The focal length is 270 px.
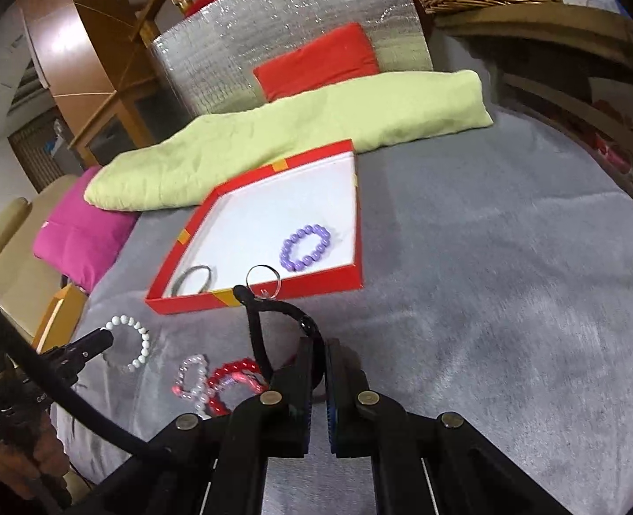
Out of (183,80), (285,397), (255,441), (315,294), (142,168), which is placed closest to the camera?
(255,441)

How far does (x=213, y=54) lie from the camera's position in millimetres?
759

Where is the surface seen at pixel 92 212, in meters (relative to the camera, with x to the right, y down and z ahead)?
(-0.583, -0.129, 0.519)

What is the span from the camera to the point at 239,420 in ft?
0.210

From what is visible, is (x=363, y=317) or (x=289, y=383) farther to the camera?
(x=363, y=317)

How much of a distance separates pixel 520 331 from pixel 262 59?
3.495ft

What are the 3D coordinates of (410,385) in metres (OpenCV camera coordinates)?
(0.061, 0.081, 0.153)

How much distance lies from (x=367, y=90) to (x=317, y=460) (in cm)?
51.6

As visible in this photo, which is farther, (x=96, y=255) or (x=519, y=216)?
(x=96, y=255)

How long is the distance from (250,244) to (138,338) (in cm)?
20.0

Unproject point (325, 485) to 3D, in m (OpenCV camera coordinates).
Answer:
(0.006, 0.141, 0.124)

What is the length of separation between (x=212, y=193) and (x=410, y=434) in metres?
0.485

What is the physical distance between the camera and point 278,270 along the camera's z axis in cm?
27.1

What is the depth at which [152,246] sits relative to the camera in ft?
1.555

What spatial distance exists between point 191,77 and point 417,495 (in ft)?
4.007

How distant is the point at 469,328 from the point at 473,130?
1.234ft

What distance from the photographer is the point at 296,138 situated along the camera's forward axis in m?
0.438

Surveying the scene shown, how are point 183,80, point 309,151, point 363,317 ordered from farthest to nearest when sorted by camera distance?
1. point 183,80
2. point 309,151
3. point 363,317

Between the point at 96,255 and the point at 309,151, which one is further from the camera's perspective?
the point at 96,255

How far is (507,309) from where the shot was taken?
16.0cm

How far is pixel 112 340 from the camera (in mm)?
206

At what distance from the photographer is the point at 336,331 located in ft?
0.662

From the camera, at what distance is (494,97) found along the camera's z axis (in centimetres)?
73.8
